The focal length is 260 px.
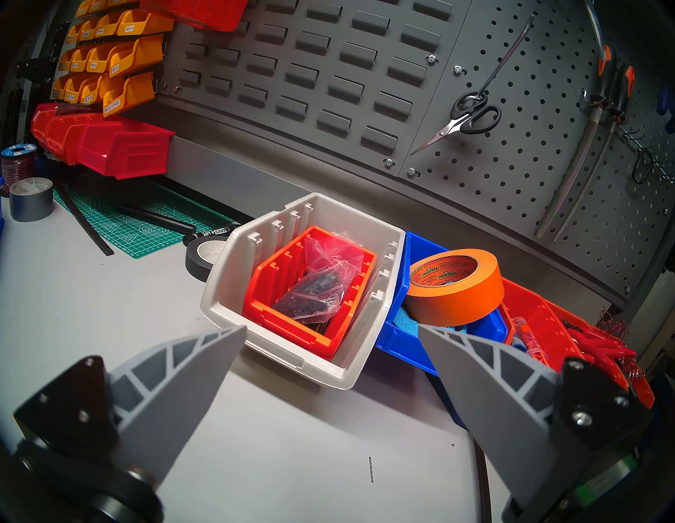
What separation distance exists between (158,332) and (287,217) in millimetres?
197

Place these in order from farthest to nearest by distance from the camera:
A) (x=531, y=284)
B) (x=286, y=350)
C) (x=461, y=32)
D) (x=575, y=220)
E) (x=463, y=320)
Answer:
(x=531, y=284), (x=575, y=220), (x=461, y=32), (x=463, y=320), (x=286, y=350)

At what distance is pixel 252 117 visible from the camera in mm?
405

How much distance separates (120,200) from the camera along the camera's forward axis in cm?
46.7

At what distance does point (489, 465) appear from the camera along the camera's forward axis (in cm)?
25.0

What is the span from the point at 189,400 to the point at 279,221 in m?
0.222

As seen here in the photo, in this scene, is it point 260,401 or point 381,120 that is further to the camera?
point 381,120

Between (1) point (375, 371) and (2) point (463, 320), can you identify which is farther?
(1) point (375, 371)

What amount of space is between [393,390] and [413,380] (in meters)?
0.042

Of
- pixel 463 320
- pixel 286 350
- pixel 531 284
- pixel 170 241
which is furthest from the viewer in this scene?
pixel 170 241

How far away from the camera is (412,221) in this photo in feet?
1.317

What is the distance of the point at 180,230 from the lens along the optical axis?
44.9 cm

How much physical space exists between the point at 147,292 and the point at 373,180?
0.355 meters

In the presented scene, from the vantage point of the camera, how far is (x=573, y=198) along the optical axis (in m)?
0.309

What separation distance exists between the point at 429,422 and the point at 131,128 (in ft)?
2.241

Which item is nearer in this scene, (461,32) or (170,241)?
(461,32)

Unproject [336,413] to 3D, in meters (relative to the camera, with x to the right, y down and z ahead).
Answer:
(0.003, 0.166, 0.263)

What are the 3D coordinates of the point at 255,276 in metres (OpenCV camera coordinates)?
(-0.072, 0.016, 0.237)

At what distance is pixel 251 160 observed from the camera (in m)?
0.448

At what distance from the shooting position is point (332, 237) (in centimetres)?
35.6

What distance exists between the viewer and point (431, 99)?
1.071ft

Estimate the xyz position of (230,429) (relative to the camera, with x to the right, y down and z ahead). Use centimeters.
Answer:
(-9.2, 15.3, 21.1)

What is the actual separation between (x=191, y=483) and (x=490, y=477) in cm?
30.7
